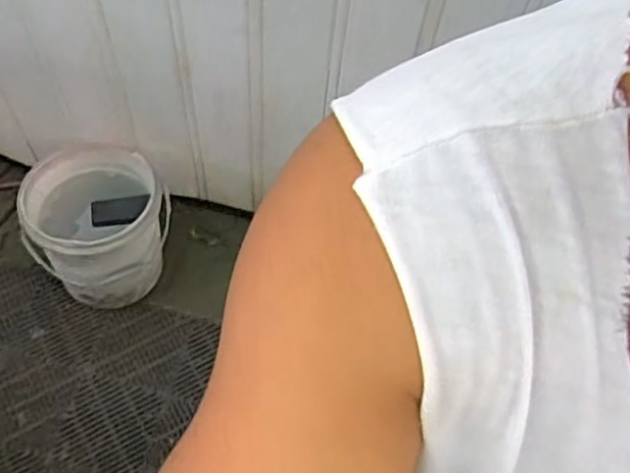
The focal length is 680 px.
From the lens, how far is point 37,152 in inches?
64.77

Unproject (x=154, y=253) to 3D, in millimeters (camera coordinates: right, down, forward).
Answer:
(-374, 40, 1569)

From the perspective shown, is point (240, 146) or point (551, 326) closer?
point (551, 326)

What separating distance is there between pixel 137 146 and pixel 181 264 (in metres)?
0.340

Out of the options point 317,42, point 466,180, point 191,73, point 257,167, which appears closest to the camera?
point 466,180

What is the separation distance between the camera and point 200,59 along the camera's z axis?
4.913ft

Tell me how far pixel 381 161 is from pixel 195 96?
4.439 ft

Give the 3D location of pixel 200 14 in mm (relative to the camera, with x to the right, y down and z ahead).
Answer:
(-241, -466, 1422)

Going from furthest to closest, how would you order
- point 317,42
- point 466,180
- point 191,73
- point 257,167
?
point 257,167 → point 191,73 → point 317,42 → point 466,180

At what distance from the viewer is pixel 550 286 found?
0.223m

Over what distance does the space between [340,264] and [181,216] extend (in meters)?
1.527

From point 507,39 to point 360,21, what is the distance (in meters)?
0.957

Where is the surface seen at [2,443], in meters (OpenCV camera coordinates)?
(-0.706, 0.466, 1.513)

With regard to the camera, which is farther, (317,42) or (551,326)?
(317,42)

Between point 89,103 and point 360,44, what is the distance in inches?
26.05

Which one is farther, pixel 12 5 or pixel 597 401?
pixel 12 5

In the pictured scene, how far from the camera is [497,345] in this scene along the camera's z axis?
22.5 centimetres

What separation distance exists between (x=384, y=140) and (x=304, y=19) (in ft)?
3.356

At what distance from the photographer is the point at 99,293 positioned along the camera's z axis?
5.229 feet

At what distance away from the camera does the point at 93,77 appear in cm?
144.8

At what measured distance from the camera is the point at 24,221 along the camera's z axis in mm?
1393

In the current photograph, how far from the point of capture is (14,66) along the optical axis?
4.681ft

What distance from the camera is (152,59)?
1.412 metres
